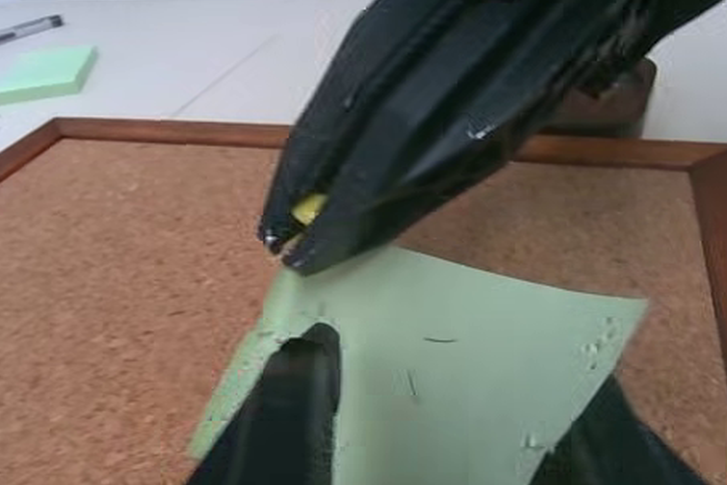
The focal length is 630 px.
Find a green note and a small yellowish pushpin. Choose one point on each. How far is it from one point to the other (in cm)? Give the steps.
Green note: at (42, 74), depth ≈ 38.8 cm
Small yellowish pushpin: at (307, 211), depth ≈ 10.2 cm
Difference across the image ≈ 22.8 cm
Depth difference = 38.8 - 10.2 = 28.6 cm
Total distance = √(difference across the image² + depth difference²) = √(22.8² + 28.6²) = 36.6 cm
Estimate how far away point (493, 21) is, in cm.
9.5
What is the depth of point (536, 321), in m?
0.09
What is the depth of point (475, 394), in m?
0.09
